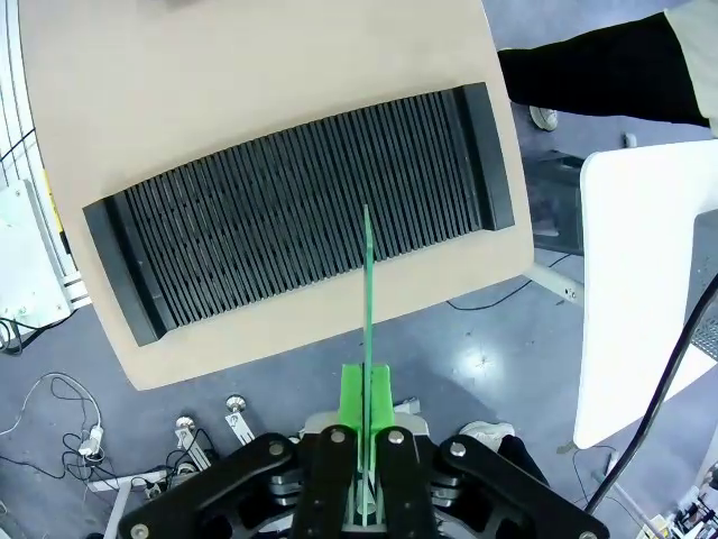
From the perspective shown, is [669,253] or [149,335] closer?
[149,335]

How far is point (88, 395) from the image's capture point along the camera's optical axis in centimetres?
136.3

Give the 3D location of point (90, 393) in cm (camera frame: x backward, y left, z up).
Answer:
(-136.3, 111.2, -46.7)

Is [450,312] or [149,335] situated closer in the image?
[149,335]

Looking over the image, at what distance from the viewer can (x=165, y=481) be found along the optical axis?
1480mm

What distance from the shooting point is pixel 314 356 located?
1501 millimetres

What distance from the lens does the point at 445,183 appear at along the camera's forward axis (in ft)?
1.530

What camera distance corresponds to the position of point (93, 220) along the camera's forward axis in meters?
0.376

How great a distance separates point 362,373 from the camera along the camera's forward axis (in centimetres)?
14.2

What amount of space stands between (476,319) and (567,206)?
67.1cm

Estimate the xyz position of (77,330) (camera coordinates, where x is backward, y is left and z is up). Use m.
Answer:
(-1.288, 1.089, -0.193)

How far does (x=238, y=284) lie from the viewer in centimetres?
45.5

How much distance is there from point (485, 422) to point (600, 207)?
1506mm

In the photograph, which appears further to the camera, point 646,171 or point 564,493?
point 564,493

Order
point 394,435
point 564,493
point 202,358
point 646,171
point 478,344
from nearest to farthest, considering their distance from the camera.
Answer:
point 394,435, point 202,358, point 646,171, point 478,344, point 564,493

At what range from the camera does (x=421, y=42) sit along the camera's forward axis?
428 mm

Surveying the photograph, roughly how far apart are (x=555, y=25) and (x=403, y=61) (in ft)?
4.491

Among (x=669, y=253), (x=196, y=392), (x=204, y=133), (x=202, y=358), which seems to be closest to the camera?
(x=204, y=133)

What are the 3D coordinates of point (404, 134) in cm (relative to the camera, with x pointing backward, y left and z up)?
(-44.0, -5.3, 16.9)

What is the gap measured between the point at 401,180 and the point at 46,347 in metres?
1.602

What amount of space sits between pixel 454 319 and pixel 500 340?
270 mm

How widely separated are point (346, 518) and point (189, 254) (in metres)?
0.414

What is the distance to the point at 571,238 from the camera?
1152mm
